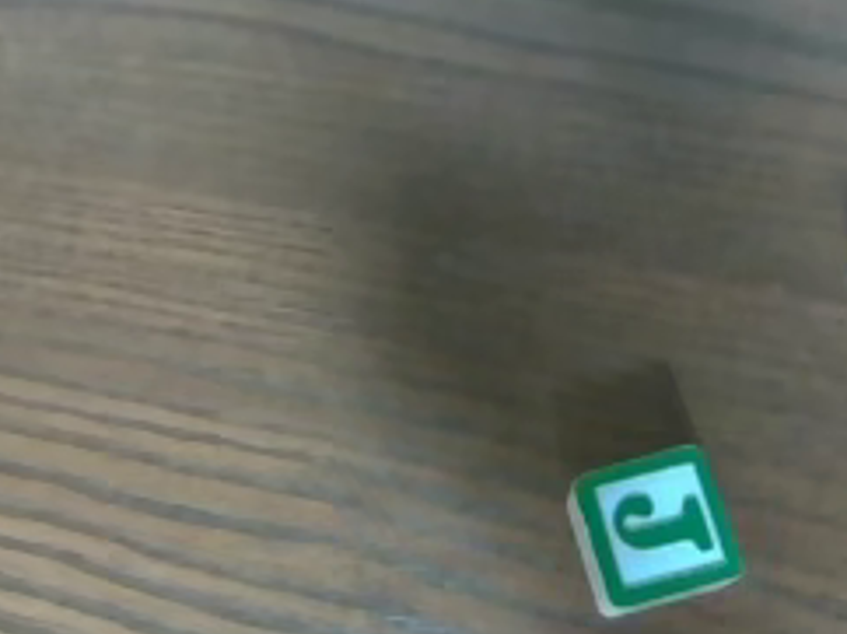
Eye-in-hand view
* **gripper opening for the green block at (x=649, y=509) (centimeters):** 3.2
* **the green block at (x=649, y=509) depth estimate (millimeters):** 249
